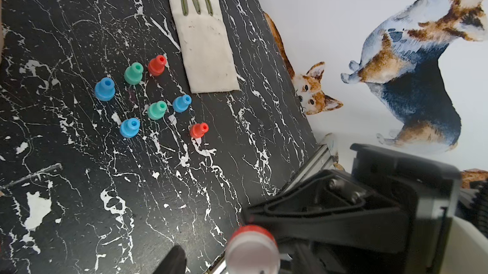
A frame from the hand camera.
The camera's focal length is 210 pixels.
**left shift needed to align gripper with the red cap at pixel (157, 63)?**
Yes

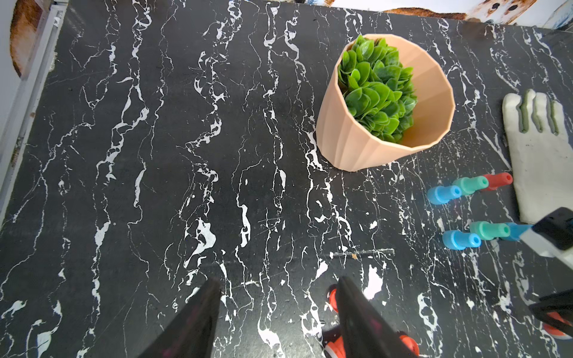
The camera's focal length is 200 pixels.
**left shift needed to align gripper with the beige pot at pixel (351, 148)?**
No

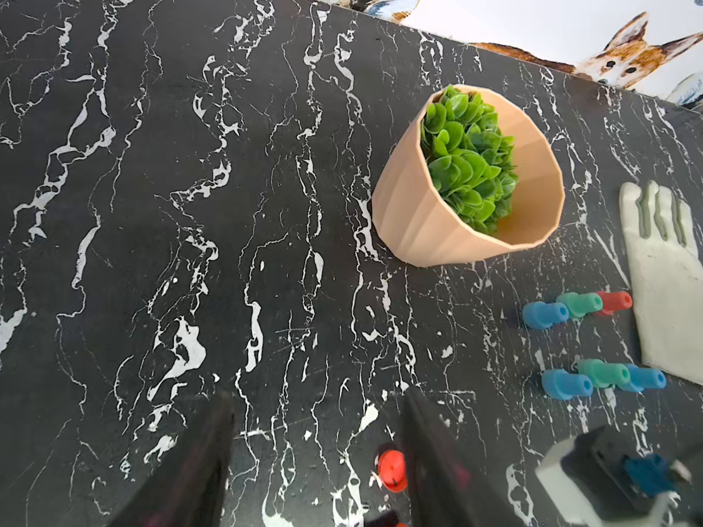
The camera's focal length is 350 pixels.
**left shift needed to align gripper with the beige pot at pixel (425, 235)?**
No

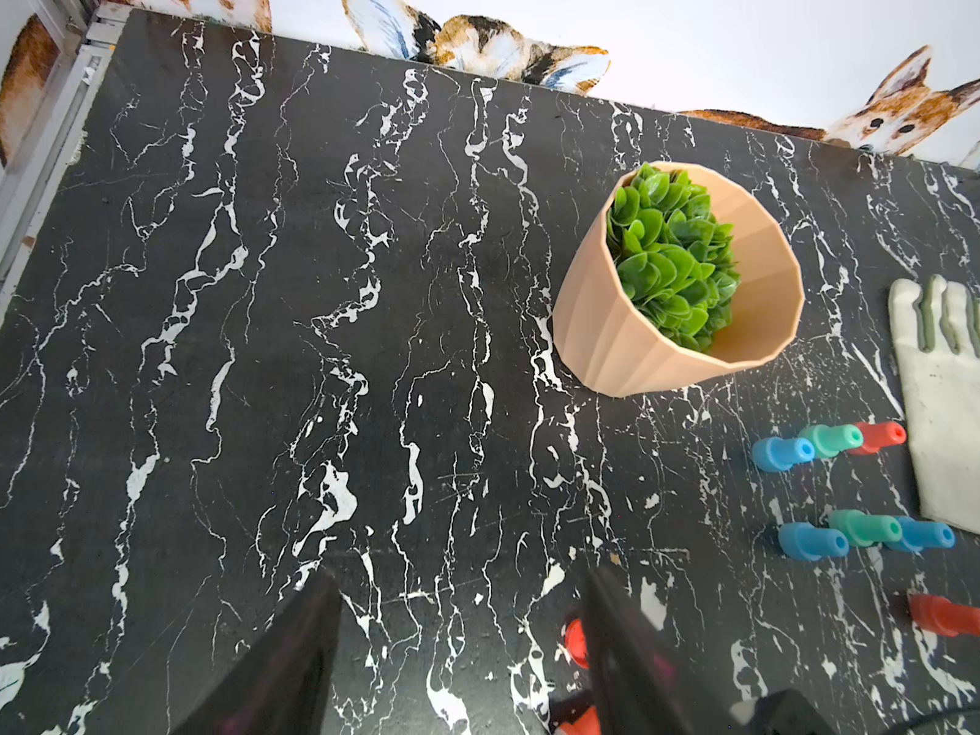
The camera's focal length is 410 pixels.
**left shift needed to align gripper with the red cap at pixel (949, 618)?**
No

